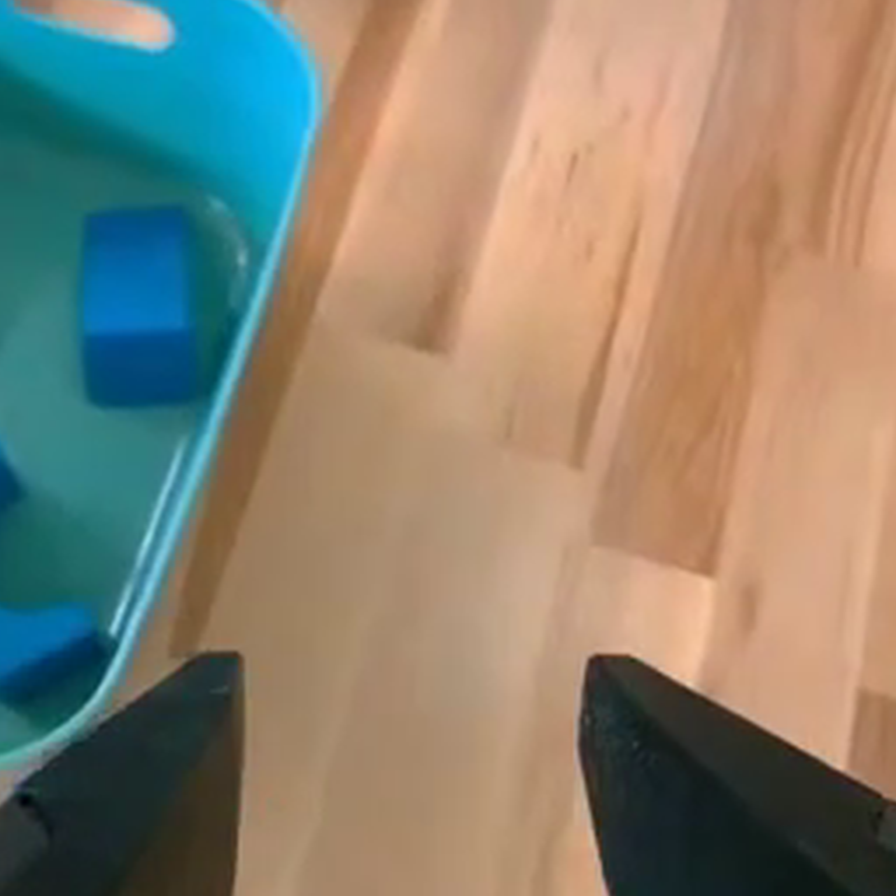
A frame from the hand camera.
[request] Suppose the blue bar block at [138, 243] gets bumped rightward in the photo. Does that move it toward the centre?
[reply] yes
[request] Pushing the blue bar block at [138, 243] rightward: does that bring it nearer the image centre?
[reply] yes
